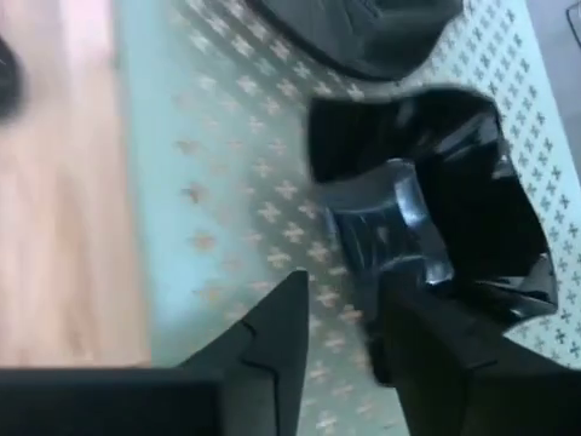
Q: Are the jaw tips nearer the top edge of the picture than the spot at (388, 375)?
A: Yes.
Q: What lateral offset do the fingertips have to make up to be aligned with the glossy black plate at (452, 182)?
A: Estimate: 3.4cm to the right.
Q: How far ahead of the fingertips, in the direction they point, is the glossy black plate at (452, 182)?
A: Estimated 2.2cm.
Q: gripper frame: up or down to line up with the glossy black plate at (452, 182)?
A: It's up in the gripper's frame.
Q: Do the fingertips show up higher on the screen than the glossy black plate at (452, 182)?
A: No.
